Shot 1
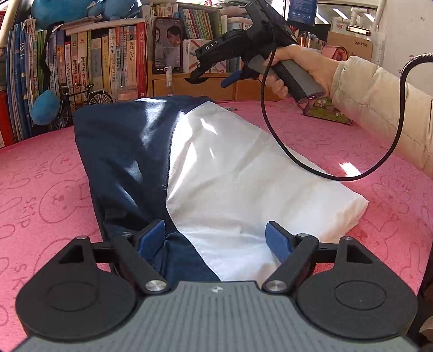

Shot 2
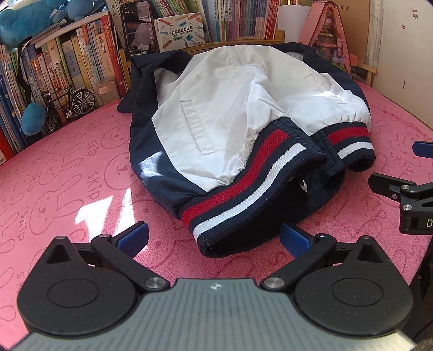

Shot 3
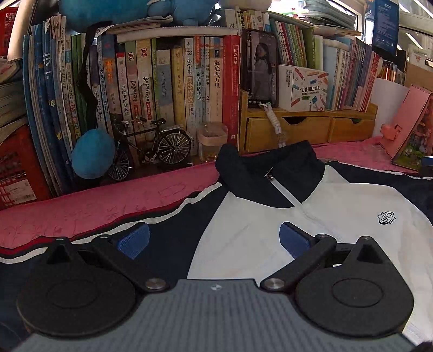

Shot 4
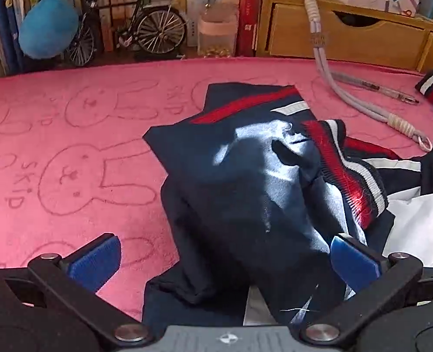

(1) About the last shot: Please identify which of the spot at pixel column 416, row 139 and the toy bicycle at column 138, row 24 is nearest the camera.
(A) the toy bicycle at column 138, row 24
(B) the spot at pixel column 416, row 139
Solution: B
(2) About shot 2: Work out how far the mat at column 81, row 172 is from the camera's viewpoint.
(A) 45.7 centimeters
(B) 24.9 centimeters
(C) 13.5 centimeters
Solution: B
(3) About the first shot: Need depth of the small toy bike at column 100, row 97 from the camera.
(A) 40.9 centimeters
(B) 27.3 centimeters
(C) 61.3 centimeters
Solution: A
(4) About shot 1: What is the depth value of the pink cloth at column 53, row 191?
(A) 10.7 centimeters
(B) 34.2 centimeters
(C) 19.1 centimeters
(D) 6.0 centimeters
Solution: C
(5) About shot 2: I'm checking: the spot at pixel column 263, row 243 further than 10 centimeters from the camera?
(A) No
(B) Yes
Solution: B
